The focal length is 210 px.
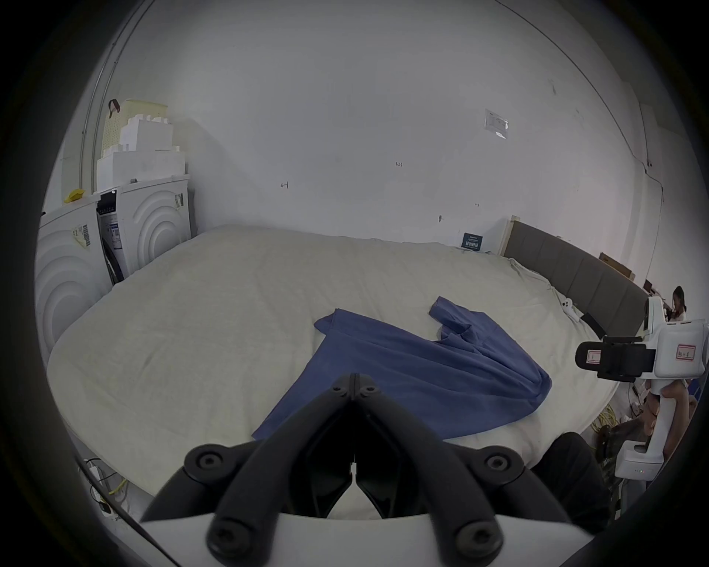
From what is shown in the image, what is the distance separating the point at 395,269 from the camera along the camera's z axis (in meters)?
0.807

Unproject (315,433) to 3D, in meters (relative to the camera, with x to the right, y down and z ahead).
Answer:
(-0.014, 0.054, 0.063)

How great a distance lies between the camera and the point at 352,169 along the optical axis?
1.086 m

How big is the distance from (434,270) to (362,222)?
1.884 ft

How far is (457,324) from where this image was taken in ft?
1.621

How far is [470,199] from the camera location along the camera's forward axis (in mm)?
1213

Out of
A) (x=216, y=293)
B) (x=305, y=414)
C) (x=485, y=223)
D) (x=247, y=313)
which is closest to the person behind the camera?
(x=305, y=414)

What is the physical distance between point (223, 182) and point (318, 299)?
1.078 metres

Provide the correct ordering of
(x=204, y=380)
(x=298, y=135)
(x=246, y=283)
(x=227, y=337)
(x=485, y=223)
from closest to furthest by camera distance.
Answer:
(x=204, y=380) → (x=227, y=337) → (x=246, y=283) → (x=298, y=135) → (x=485, y=223)

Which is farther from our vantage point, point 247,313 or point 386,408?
point 247,313

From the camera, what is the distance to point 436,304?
0.576 m

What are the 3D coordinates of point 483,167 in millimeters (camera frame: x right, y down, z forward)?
(876, -796, 1107)

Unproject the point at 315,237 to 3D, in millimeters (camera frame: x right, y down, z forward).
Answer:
(-202, -242, 1054)

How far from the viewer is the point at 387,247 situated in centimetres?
105.0

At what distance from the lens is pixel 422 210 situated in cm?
123.1

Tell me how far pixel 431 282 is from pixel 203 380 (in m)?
0.732

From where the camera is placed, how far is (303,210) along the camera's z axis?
1.166 meters

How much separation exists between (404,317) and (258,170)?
1131 millimetres

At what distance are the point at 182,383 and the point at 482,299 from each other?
2.896ft

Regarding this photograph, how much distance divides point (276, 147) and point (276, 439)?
4.295 ft

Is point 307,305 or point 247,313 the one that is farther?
point 307,305

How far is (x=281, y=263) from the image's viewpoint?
70.7cm

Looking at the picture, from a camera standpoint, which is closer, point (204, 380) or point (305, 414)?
point (305, 414)
